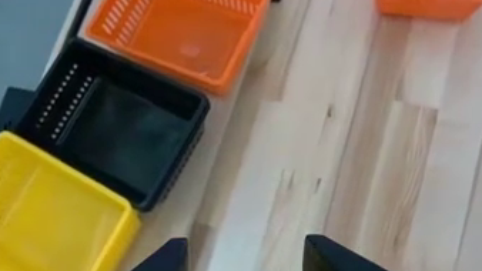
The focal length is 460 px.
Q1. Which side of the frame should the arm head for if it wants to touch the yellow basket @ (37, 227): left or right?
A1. left

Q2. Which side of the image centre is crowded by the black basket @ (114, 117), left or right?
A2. left

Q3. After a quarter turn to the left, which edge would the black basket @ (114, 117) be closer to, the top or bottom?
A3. bottom

